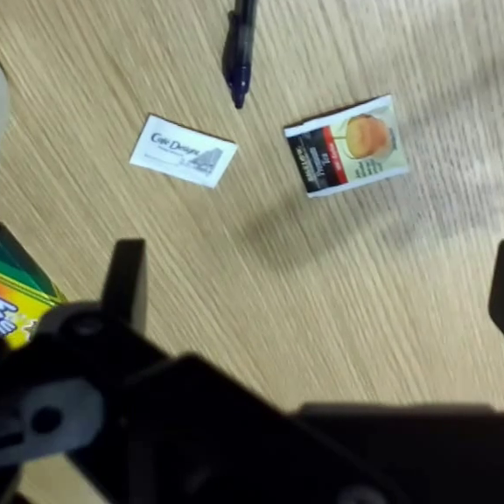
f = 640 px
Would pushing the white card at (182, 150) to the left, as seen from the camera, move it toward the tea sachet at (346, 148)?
no
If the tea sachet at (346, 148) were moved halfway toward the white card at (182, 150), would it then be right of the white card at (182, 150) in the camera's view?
yes
